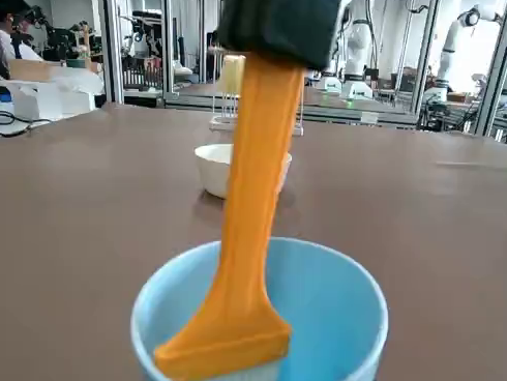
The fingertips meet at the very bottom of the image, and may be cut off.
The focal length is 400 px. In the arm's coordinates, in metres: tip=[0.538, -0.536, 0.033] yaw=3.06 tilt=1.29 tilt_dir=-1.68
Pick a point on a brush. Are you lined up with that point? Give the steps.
Brush: pixel (247, 253)
Going straight down, the gripper lands at: (268, 377)
Gap right in the picture ~ -0.006 m
Gap up in the picture ~ -0.034 m, ignoring height (the point only appears above the landing spot because of the viewpoint)
Picture right, in the arm's axes = (cos(yaw), sin(yaw)) = (cos(3.06), sin(3.06)) = (-0.997, 0.082)
Picture up, in the arm's axes = (-sin(yaw), cos(yaw)) = (-0.082, -0.997)
Move = gap right * picture right + gap up * picture up = -0.006 * (-0.997, 0.082) + (-0.034) * (-0.082, -0.997) = (0.009, 0.033) m
Target = tip + move = (0.538, -0.536) + (0.009, 0.033) = (0.547, -0.503) m
Distance to move = sqrt(0.009**2 + 0.033**2) = 0.034 m
Lined up (within 0.02 m)? 0.034 >= 0.02, so no
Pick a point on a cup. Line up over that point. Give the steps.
Cup: pixel (314, 340)
Going straight down, the gripper lands at: (268, 377)
Gap right in the picture ~ 0.016 m
Gap up in the picture ~ -0.007 m, ignoring height (the point only appears above the landing spot because of the viewpoint)
Picture right, in the arm's axes = (cos(yaw), sin(yaw)) = (cos(3.06), sin(3.06)) = (-0.997, 0.082)
Picture up, in the arm's axes = (-sin(yaw), cos(yaw)) = (-0.082, -0.997)
Move = gap right * picture right + gap up * picture up = 0.016 * (-0.997, 0.082) + (-0.007) * (-0.082, -0.997) = (-0.015, 0.008) m
Target = tip + move = (0.538, -0.536) + (-0.015, 0.008) = (0.523, -0.528) m
Distance to move = sqrt((-0.015)**2 + 0.008**2) = 0.017 m
Lined up to begin with (within 0.02 m)? 0.017 < 0.02, so yes
